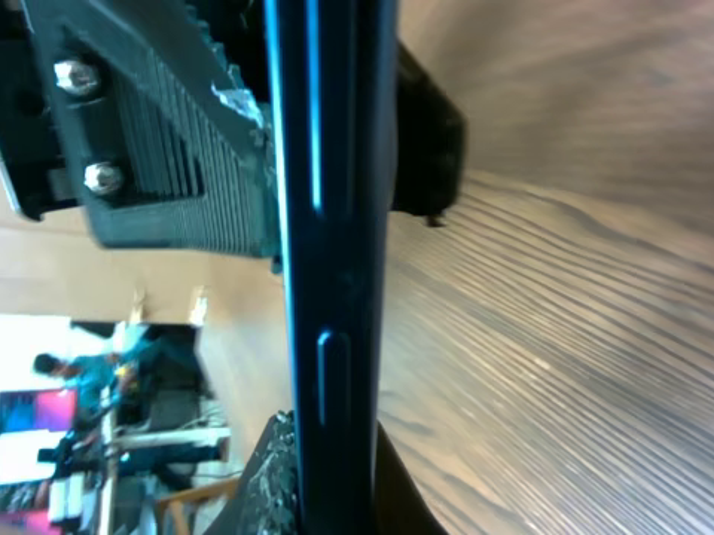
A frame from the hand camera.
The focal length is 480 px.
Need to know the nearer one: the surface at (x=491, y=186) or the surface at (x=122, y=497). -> The surface at (x=491, y=186).
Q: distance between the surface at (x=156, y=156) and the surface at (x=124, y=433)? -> 3186 millimeters.
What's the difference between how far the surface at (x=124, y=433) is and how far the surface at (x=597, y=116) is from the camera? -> 2585 millimeters.
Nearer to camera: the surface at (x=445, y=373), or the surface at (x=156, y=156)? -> The surface at (x=156, y=156).
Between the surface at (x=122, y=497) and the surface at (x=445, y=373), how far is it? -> 2864 millimeters.
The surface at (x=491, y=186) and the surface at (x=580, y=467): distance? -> 154 millimeters.
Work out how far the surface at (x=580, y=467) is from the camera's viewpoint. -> 222 millimeters.
